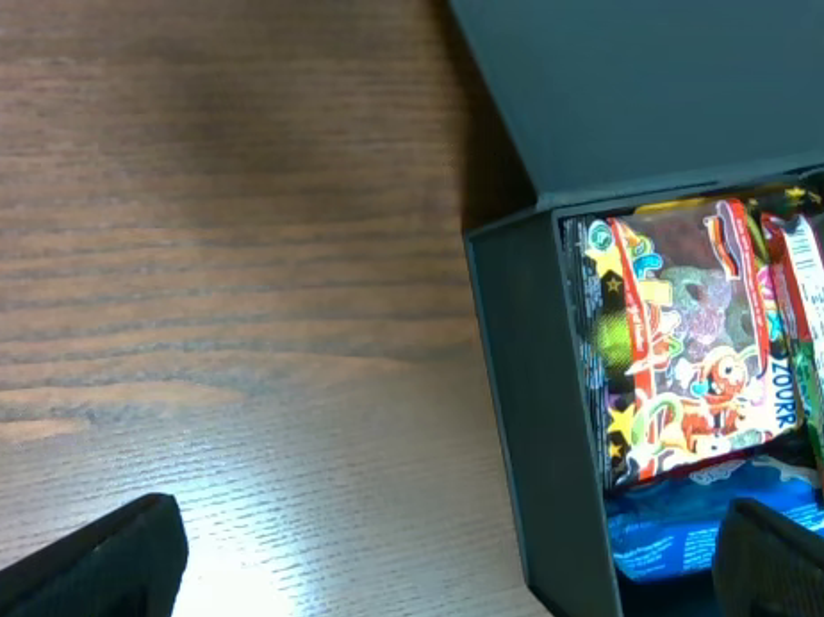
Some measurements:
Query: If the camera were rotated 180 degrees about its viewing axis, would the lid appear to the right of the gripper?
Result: no
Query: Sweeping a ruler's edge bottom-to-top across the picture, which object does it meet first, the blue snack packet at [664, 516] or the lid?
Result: the blue snack packet
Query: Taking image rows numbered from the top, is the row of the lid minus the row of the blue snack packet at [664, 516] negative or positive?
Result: negative
